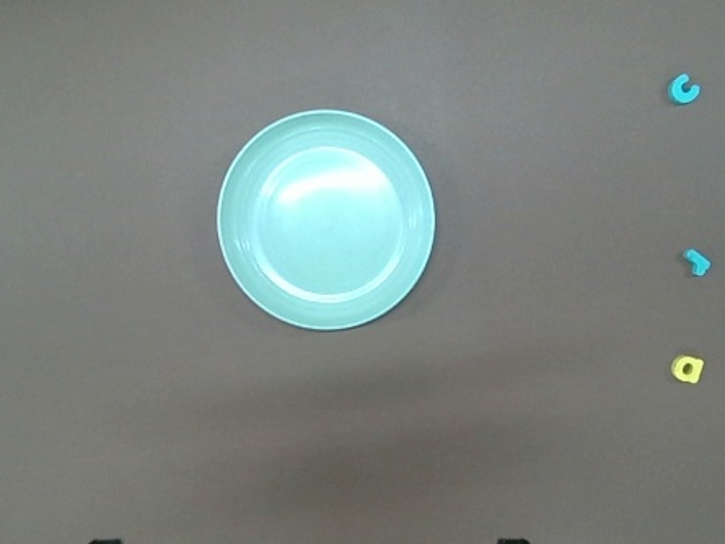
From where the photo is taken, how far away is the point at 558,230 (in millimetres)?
598

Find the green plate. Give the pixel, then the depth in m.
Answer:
(326, 219), 0.589 m

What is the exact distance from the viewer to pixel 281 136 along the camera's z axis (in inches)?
22.58

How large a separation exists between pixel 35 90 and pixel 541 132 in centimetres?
47.2

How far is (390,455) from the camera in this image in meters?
0.611

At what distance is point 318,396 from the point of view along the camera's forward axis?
608mm

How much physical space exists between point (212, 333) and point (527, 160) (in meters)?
0.338

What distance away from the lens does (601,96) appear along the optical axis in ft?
1.939

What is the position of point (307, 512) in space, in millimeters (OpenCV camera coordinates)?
(-55, 240, 615)

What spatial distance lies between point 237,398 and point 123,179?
234 mm

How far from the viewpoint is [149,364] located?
60.7 cm

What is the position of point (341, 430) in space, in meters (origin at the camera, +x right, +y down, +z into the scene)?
(-0.021, 0.156, 0.610)

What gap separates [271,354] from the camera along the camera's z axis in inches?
23.85

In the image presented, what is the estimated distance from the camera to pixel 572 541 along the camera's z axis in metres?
0.615

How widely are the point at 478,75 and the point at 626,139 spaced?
0.149 meters
